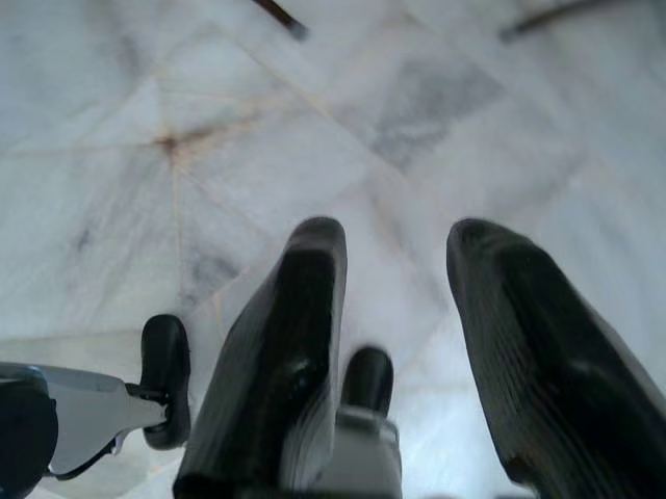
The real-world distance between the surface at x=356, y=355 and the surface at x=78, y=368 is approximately 17.3 inches.
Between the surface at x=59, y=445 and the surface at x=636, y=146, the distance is 38.7 inches.
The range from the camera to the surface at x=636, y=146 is 31.3 inches.
